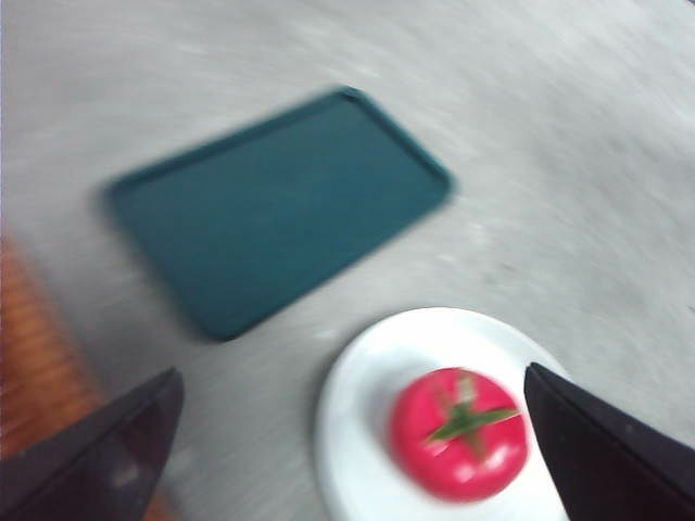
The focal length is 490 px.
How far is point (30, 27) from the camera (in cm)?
46.7
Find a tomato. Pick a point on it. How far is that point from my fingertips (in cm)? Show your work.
Where the fingertips would meet: at (359, 379), depth: about 12.3 cm
Tomato: at (457, 431), depth: about 27.4 cm
Ahead = object depth - fingertip depth = 27.4 - 12.3 = 15.1 cm
Right of the fingertips: about 5.5 cm
Down from the fingertips: about 6.5 cm
Straight-line distance = sqrt(ahead^2 + right^2 + down^2) = sqrt(15.1^2 + 5.5^2 + 6.5^2) = 17.3 cm
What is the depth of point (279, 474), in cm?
30.2
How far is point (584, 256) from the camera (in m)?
0.44
